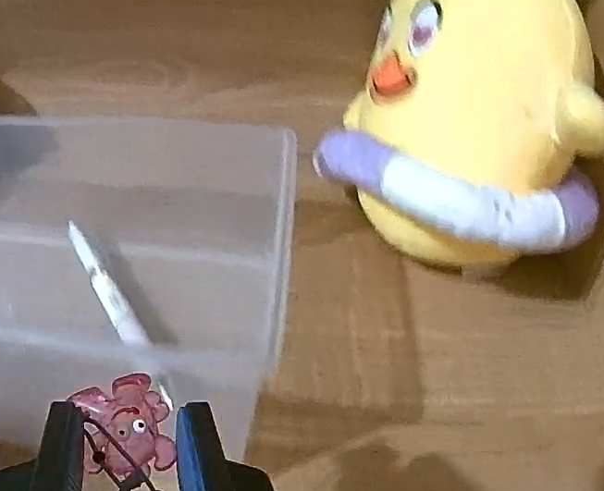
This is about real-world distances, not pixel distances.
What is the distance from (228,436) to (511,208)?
0.507 feet

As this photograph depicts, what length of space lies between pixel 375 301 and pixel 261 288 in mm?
61

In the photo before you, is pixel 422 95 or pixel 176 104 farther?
pixel 176 104

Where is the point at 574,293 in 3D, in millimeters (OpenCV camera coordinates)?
(173, 26, 326)

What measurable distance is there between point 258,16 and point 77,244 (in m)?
0.199

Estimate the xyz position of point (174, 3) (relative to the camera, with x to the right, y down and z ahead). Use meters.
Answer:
(-0.078, -0.167, 0.360)

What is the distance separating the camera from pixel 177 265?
0.308 meters

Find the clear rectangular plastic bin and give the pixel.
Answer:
(227, 352)

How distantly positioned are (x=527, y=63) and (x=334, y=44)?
172mm

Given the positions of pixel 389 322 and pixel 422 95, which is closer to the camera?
pixel 422 95

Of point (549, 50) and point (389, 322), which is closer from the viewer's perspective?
point (549, 50)

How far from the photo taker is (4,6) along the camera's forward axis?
1.133 ft

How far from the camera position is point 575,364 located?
0.914ft

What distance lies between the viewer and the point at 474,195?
0.244 m

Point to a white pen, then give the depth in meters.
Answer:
(106, 288), 0.265 meters

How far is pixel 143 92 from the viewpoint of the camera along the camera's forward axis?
1.292 ft

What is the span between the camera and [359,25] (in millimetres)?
377

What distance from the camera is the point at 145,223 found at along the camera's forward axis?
0.317 meters

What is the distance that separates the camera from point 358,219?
36.5 centimetres
